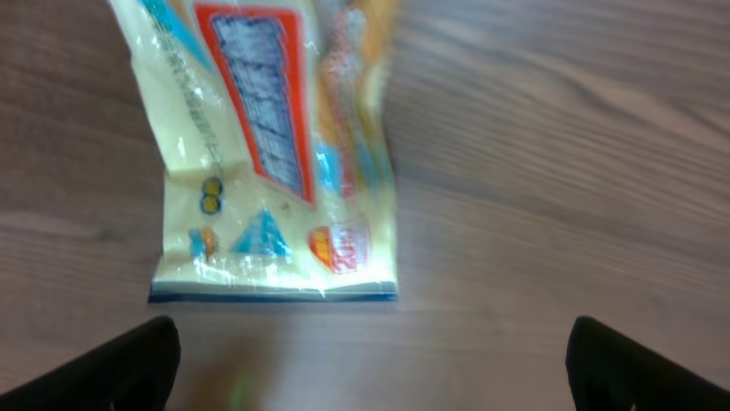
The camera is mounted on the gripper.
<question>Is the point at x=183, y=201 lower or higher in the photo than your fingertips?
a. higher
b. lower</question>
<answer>a</answer>
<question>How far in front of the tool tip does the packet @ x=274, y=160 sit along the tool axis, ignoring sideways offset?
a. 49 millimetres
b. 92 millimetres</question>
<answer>b</answer>
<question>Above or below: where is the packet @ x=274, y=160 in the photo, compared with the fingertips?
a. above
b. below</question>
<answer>a</answer>
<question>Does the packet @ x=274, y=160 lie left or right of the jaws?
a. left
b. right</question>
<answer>a</answer>
